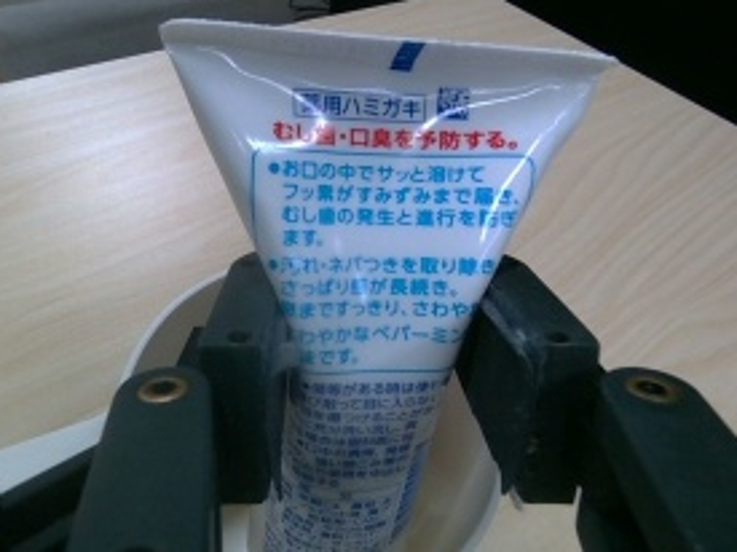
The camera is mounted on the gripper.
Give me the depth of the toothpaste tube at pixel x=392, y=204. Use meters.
Approx. 0.085 metres.
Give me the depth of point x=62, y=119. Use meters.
Approx. 0.307 metres.
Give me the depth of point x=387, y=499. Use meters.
Approx. 0.093 metres.
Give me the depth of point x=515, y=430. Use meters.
Approx. 0.081 metres.
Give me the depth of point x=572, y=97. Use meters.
Approx. 0.087 metres.
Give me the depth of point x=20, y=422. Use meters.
Approx. 0.195 metres.
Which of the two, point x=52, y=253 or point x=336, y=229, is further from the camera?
Point x=52, y=253.
